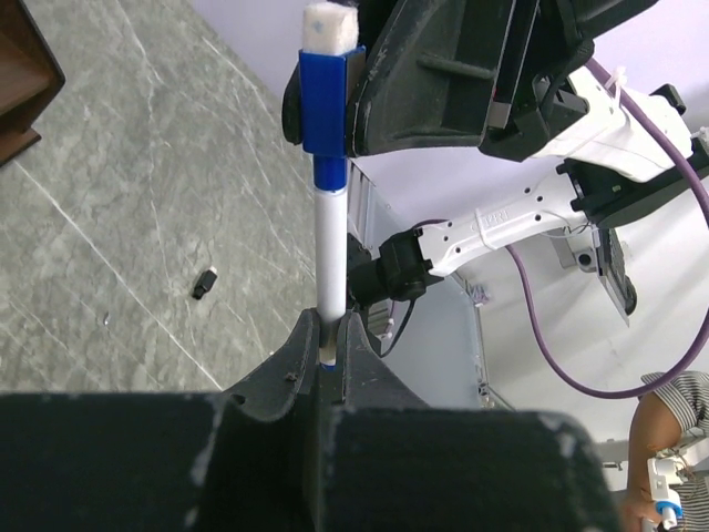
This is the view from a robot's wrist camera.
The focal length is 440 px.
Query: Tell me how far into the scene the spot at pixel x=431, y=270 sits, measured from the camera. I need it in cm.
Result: around 56.2 centimetres
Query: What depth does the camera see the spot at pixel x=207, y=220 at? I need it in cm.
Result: around 49.0 centimetres
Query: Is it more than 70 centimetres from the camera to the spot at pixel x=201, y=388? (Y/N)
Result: N
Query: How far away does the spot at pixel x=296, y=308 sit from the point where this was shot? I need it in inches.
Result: around 22.0 inches
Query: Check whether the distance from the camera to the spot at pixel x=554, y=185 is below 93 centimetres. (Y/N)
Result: Y
